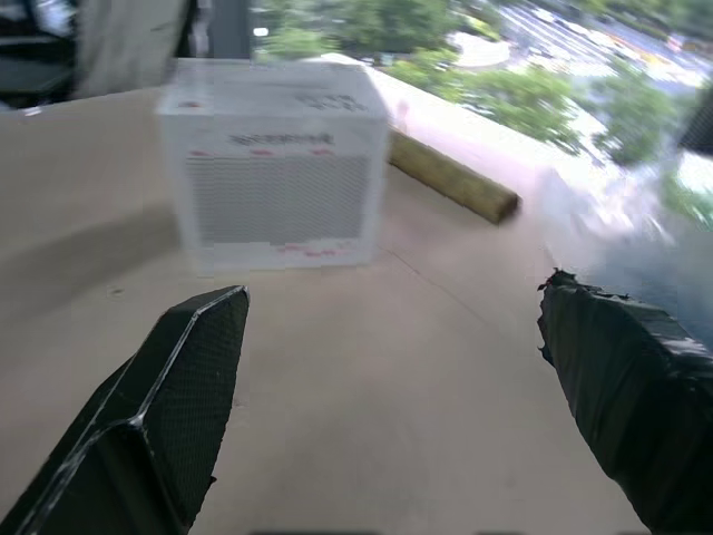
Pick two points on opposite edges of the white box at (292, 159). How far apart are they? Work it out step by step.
Real span ≈ 18.3 cm
Endpoints: (168, 169), (386, 153)
Span in pixels = √((386 - 168)² + (169 - 153)²) = 219 px
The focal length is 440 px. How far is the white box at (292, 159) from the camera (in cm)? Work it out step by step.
Distance from the camera = focal length × real span / span in pixels = 440 × 18.3 / 219 = 36.8 cm
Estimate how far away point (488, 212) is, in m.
0.517
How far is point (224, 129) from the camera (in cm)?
34.1
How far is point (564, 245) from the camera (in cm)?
44.0
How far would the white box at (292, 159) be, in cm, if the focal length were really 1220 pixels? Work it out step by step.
Distance from the camera = focal length × real span / span in pixels = 1220 × 18.3 / 219 = 101.9 cm
